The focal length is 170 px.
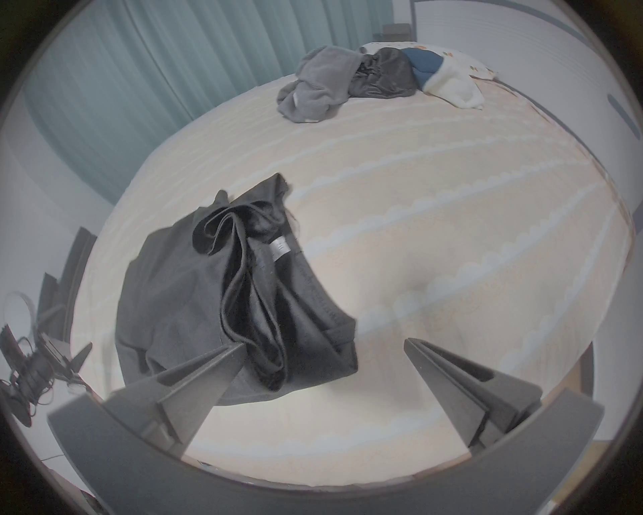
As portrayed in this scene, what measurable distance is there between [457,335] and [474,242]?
0.269ft

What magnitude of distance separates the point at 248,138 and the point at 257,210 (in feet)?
0.868

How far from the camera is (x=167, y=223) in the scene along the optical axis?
0.240 m

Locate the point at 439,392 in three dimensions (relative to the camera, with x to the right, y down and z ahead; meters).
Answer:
(0.051, 0.058, 0.053)

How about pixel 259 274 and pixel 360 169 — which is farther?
pixel 360 169

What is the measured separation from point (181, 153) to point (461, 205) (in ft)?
2.403

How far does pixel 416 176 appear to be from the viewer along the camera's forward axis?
0.541 feet

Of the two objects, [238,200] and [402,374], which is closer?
[402,374]

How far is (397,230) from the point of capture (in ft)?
0.470

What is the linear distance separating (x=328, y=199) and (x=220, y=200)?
13.9 centimetres

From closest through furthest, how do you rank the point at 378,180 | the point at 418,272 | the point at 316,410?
the point at 316,410 → the point at 418,272 → the point at 378,180

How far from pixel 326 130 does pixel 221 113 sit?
2.362ft

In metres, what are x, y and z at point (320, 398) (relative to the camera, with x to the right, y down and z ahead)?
(0.000, 0.096, 0.099)

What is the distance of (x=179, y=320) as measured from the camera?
131 millimetres

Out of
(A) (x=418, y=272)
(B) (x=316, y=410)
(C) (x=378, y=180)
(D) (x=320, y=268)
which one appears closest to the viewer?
(B) (x=316, y=410)

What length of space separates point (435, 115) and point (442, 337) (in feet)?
1.135

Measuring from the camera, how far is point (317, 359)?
10.5 cm

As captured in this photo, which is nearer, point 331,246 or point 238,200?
point 331,246

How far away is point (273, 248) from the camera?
0.534 ft

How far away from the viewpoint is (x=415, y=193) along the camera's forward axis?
156mm

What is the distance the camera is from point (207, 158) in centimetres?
31.4

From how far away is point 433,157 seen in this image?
6.80 inches

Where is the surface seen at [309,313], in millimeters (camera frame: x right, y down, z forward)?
(-9, 43, 129)
